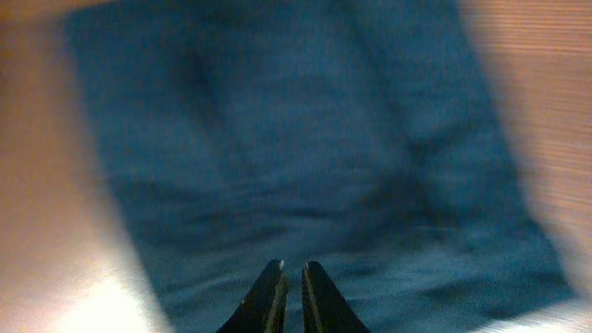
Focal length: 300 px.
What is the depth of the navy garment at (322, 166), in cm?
23.3
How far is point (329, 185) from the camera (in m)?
0.221
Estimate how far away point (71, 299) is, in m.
0.286
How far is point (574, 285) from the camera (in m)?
0.194
